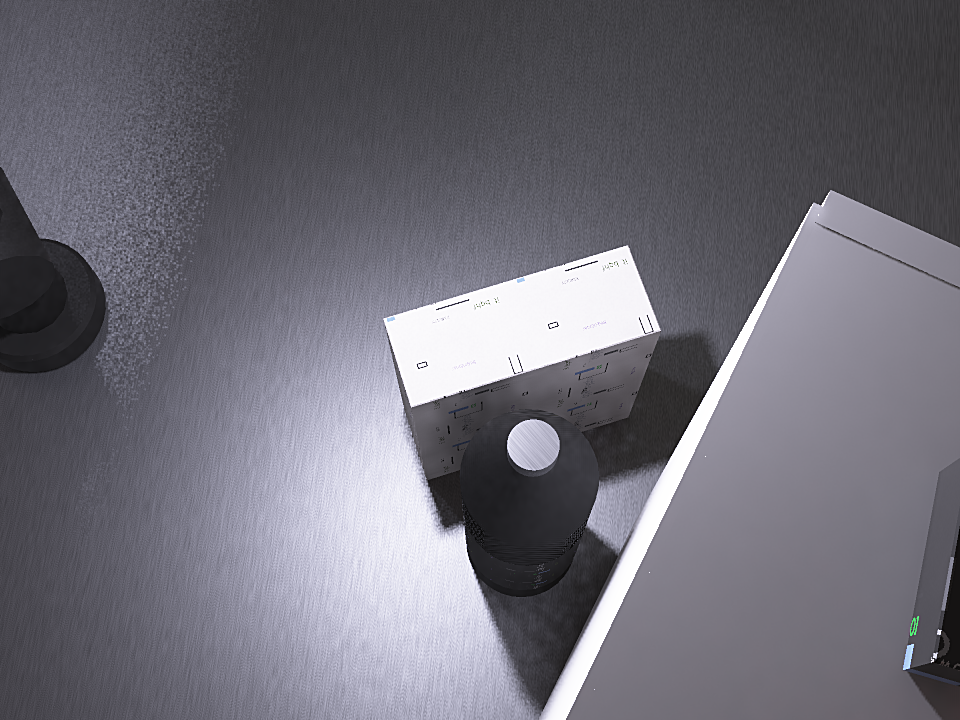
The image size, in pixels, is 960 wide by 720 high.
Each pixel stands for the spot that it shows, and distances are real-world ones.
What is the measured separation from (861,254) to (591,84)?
0.733 m

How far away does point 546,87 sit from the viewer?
3.768 ft

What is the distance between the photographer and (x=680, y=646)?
40.6 cm

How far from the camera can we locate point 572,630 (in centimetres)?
99.6

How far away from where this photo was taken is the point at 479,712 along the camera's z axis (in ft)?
3.204

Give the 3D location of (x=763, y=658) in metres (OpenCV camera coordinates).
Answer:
(0.091, 0.095, 0.405)

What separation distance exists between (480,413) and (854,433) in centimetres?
48.6

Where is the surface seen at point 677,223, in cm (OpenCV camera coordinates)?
(17.2, -11.9, 110.5)

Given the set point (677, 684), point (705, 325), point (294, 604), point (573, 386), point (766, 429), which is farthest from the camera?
point (705, 325)

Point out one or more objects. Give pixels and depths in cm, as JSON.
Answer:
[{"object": "bottle", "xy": [526, 499], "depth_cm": 75.3}]

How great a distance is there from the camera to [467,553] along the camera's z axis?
3.329ft

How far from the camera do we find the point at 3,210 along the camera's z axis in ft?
3.022

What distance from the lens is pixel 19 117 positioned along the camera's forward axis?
1.143m

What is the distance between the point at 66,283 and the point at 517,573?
0.458 meters

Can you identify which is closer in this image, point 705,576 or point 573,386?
point 705,576

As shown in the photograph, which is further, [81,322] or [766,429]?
[81,322]

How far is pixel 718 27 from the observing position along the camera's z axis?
3.829ft

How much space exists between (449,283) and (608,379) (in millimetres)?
222
